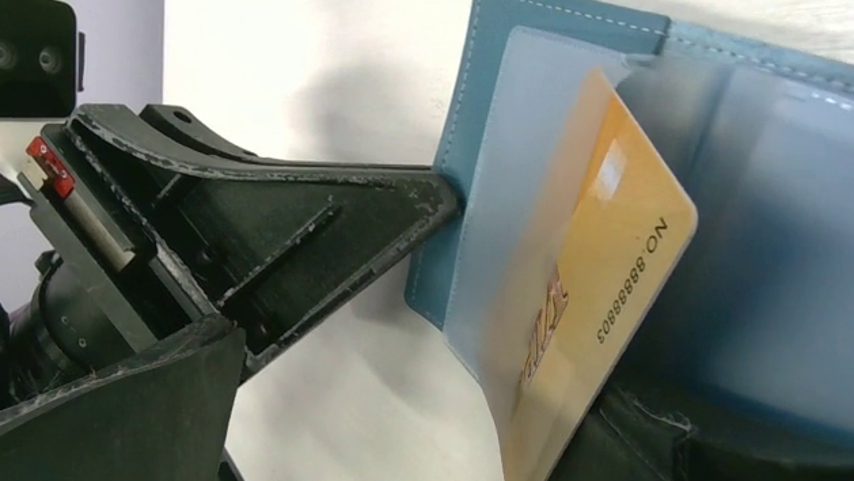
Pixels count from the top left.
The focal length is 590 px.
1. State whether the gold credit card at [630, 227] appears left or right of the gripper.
For the gold credit card at [630, 227], it's right.
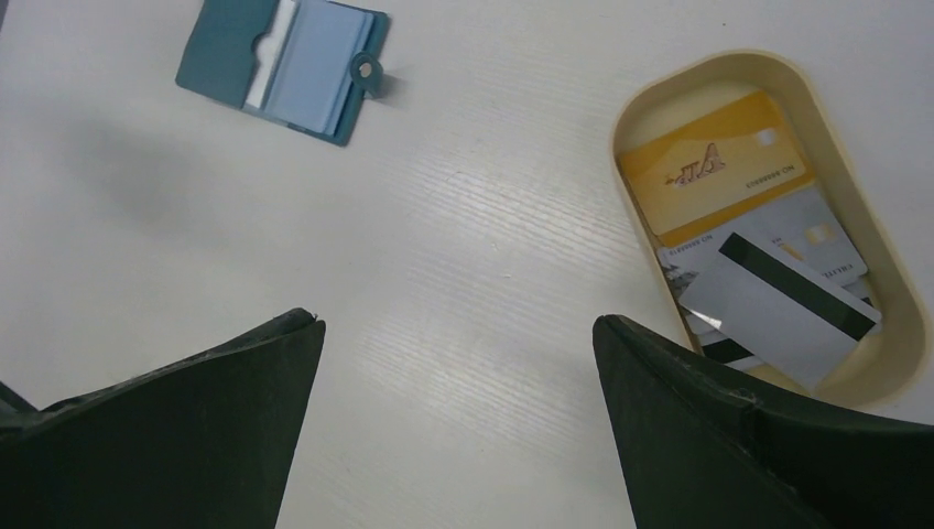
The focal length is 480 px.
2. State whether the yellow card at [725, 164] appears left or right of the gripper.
For the yellow card at [725, 164], it's right.
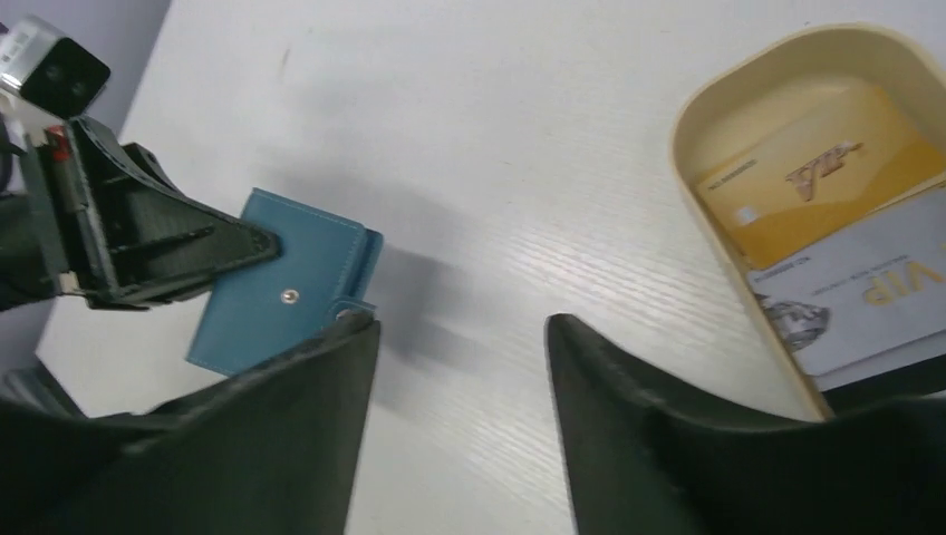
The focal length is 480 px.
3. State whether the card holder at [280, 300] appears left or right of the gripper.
For the card holder at [280, 300], it's left.
